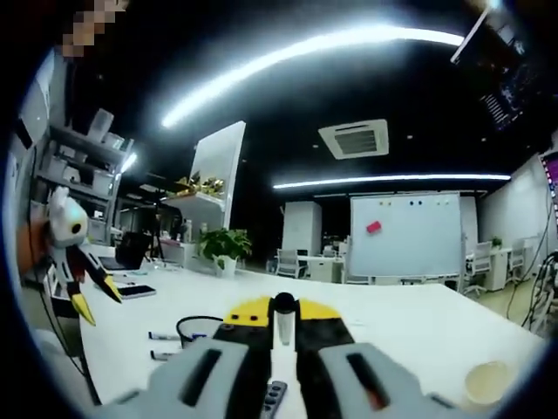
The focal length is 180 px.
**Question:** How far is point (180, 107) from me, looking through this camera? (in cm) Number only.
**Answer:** 201.1

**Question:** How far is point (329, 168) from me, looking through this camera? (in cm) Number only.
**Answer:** 381.2

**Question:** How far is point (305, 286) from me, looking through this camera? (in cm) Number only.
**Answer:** 98.6

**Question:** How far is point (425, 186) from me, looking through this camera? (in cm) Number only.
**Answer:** 396.6

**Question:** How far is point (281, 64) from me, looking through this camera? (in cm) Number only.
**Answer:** 148.1

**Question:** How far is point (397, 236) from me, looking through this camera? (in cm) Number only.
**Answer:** 112.1

